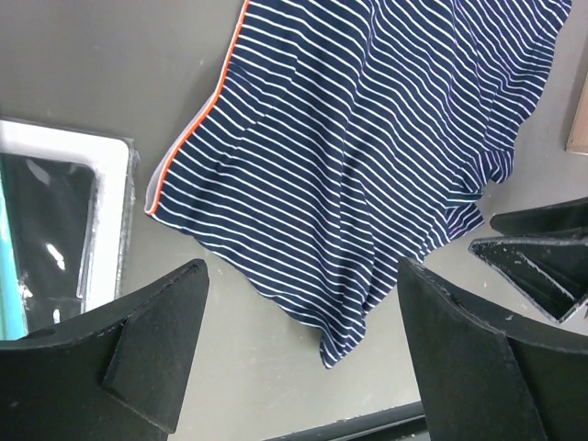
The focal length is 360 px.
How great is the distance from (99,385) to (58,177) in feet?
0.485

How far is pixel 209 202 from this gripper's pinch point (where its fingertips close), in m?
0.090

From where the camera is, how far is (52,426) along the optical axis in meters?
0.063

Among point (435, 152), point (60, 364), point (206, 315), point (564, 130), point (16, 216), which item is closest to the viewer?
point (60, 364)

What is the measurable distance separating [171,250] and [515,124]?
29.3 centimetres

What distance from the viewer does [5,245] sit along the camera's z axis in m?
0.169

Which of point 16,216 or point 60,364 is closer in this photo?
point 60,364

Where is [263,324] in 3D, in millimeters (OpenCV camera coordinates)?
(-26, 75, 260)

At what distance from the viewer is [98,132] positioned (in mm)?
188

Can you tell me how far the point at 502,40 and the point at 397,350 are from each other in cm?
27.2

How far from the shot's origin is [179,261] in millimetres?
223

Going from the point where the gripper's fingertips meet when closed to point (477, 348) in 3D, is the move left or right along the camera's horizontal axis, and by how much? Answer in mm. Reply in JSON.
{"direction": "right", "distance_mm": 39}

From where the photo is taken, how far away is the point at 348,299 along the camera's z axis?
0.256m

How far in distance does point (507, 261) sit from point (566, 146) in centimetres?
16.8

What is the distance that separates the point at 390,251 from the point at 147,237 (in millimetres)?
172

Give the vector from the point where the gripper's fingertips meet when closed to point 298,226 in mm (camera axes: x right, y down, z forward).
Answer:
(-1, -16, 91)

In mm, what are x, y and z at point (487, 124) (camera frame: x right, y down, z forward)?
(154, -79, 290)

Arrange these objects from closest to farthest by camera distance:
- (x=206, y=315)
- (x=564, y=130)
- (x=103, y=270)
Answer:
(x=103, y=270) < (x=206, y=315) < (x=564, y=130)

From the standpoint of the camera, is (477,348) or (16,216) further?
(16,216)

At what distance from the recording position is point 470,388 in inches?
3.27

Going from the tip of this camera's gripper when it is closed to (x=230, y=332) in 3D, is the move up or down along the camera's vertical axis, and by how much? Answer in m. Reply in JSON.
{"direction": "down", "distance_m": 0.059}

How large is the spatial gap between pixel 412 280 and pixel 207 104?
150mm

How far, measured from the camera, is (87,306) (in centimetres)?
19.9

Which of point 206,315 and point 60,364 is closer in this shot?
point 60,364

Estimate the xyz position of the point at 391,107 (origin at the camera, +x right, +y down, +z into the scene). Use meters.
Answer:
(0.064, -0.078, 0.246)

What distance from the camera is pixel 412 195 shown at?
0.898 feet

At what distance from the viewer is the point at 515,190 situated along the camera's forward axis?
0.334 m
